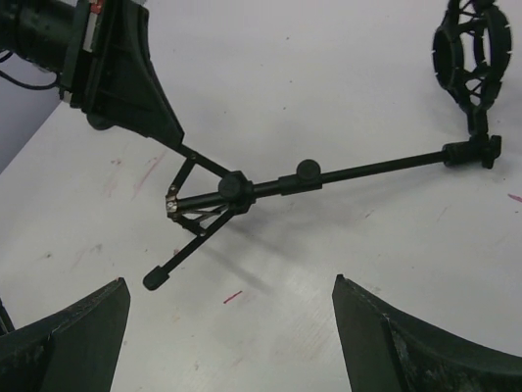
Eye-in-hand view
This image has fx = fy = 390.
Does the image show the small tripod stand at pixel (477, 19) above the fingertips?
Yes.
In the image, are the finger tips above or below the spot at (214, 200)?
Below.
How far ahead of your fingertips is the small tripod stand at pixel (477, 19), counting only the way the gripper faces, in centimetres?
Approx. 24.3 centimetres.
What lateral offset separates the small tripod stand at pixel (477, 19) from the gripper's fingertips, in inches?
Right 7.5 inches.
